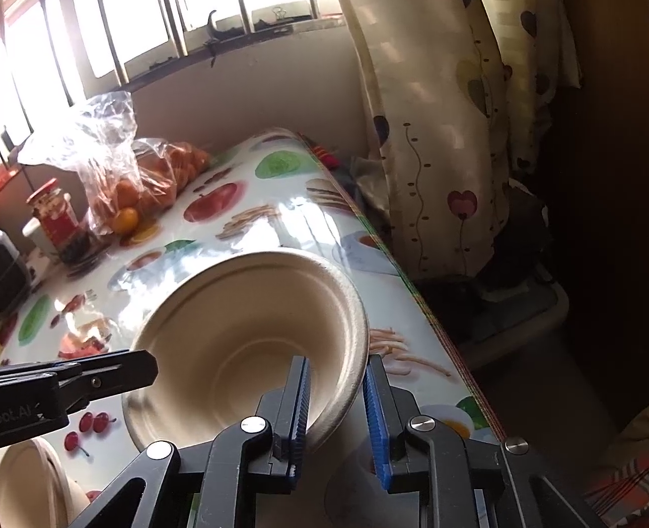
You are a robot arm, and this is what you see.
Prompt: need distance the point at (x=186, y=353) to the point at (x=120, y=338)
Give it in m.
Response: It's about 0.124 m.

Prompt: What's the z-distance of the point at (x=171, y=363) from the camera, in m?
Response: Somewhere near 0.157 m.

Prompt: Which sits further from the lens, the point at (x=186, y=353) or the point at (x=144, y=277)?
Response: The point at (x=144, y=277) is farther.

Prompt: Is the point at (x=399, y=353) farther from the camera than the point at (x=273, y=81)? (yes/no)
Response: no

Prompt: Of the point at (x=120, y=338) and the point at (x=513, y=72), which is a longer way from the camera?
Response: It's the point at (x=513, y=72).

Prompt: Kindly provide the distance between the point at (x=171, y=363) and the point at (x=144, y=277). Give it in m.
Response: ~0.177 m

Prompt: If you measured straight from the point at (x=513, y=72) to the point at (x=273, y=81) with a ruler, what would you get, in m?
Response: 0.507 m or so.

